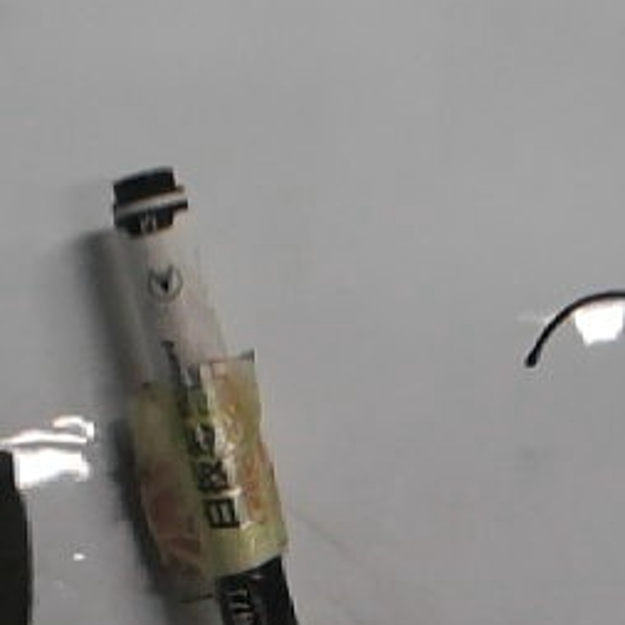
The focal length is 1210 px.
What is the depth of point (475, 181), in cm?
31.2
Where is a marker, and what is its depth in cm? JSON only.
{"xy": [211, 492], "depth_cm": 23.8}
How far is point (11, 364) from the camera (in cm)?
24.7
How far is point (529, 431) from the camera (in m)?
0.31
